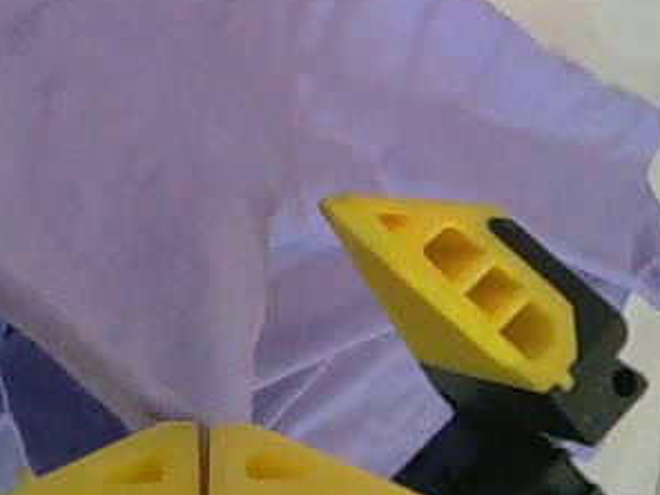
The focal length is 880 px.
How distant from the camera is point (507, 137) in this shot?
1.502 ft

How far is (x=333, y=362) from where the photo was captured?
378mm

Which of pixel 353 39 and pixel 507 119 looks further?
pixel 507 119

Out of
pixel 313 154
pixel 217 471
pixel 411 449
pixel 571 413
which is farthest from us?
pixel 411 449

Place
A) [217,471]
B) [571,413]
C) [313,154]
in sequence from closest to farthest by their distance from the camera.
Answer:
1. [217,471]
2. [571,413]
3. [313,154]

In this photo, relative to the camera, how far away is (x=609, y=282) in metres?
0.615

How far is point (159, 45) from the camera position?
23.5cm

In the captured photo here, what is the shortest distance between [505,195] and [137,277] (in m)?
0.295

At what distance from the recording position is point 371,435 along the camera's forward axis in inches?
16.26

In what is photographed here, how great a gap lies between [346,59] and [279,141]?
0.061 metres

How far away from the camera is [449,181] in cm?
40.8

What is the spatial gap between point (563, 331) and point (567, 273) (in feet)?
0.047

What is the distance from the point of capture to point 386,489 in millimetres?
80

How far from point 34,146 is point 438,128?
244 millimetres

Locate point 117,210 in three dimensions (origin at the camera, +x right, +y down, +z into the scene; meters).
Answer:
(-0.049, -0.008, 0.198)

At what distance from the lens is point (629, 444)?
736 mm

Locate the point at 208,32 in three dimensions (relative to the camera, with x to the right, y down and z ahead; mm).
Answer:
(-36, -64, 256)

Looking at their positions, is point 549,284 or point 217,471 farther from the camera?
point 549,284

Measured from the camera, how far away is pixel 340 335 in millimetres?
347

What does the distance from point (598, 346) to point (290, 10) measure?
15.3cm

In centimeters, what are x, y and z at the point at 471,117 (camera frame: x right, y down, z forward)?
(6.6, -6.3, 42.7)

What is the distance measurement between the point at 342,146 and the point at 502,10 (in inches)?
6.19

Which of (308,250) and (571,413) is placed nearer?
(571,413)
